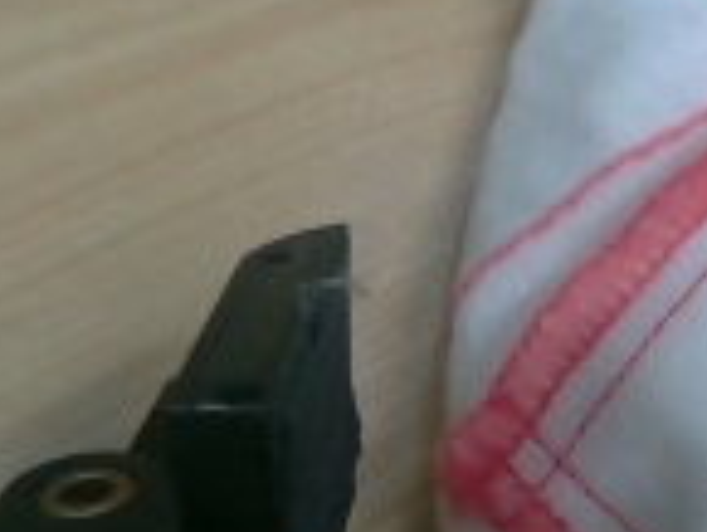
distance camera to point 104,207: 150 millimeters.
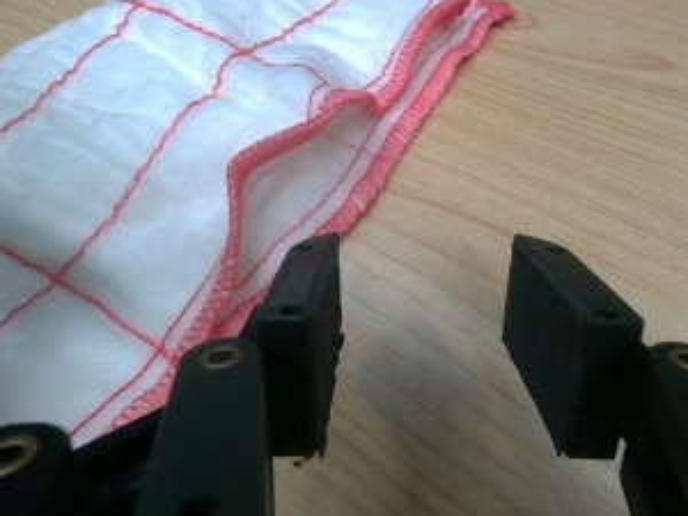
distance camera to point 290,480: 111 millimeters.
